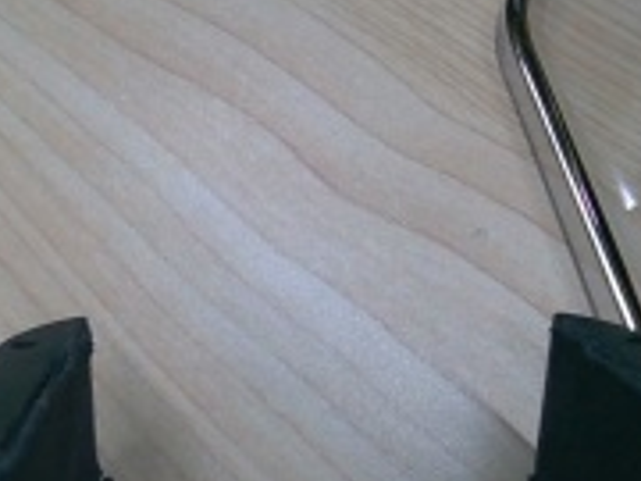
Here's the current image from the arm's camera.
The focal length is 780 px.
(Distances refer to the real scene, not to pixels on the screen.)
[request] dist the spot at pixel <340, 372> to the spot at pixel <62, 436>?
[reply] 47 mm
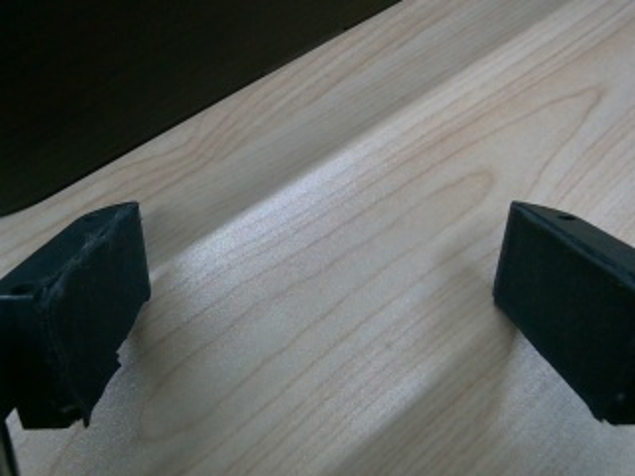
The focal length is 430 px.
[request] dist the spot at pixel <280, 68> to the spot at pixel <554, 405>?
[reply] 112 mm
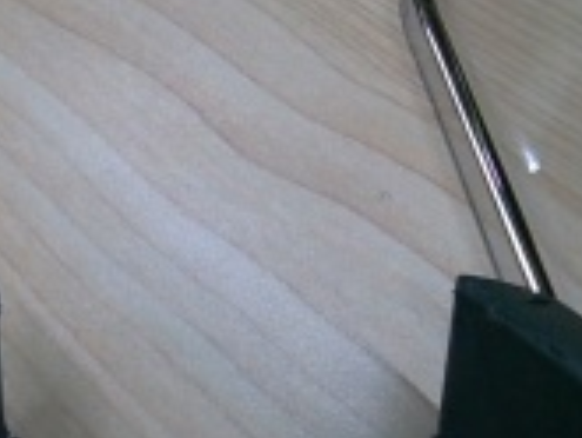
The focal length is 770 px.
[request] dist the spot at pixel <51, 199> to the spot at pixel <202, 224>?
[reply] 25 mm
